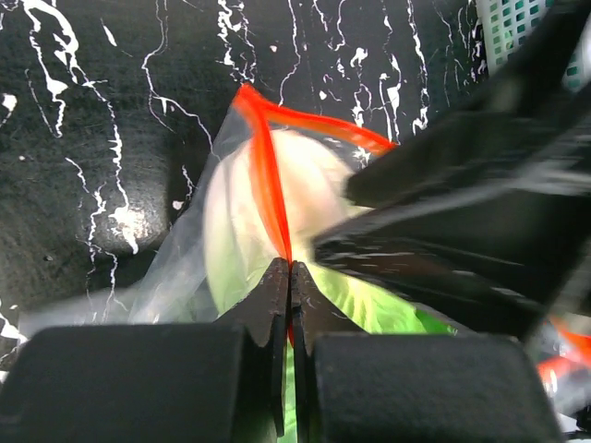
Depth estimate for pixel 110,114, please.
Answer:
19.0 centimetres
Does the gap between the lens and pixel 73,191 exceed 10 centimetres? Answer yes or no.
Answer:
Yes
For pixel 512,109 and pixel 462,31, whose distance to the camera is larger?
Answer:
Pixel 462,31
